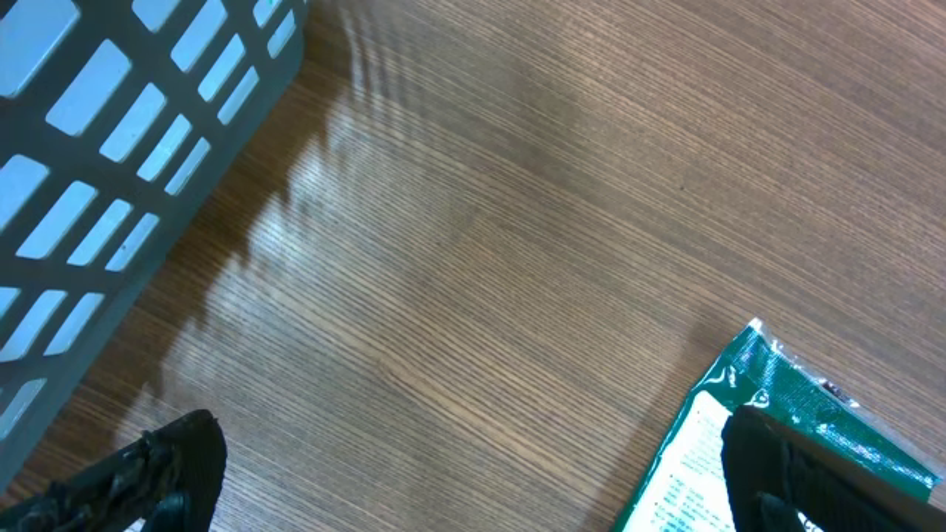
**Question:** In the approach direction, what's the distance between the fingertips and the green packet at pixel (757, 377)?
(A) 5.0 in (B) 7.3 in
**Answer:** A

**Question:** Which direction, left or right, aligns the end effector with the green packet at pixel (757, 377)?
(A) left (B) right
**Answer:** B

